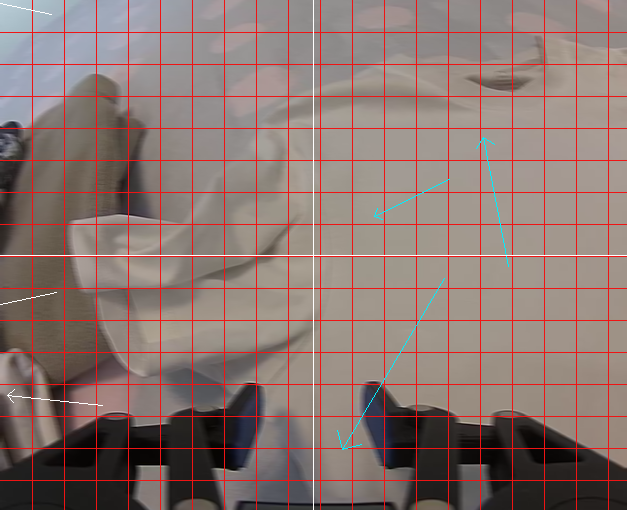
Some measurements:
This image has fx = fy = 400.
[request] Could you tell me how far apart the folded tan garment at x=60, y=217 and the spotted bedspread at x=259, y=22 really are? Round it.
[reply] Around 37 centimetres
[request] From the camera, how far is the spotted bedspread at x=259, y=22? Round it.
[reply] Around 46 centimetres
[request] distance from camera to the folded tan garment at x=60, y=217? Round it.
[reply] Around 24 centimetres
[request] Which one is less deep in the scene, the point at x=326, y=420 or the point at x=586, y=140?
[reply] The point at x=326, y=420
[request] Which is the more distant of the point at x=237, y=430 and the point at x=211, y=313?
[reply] The point at x=211, y=313
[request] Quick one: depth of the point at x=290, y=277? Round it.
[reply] Around 24 centimetres
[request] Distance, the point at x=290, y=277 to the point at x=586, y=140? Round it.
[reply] Around 26 centimetres
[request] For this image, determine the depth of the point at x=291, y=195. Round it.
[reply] Around 28 centimetres
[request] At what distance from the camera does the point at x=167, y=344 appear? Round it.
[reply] Around 18 centimetres
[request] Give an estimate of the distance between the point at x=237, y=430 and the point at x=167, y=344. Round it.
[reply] Around 9 centimetres
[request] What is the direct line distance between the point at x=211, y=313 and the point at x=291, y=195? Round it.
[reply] Around 11 centimetres
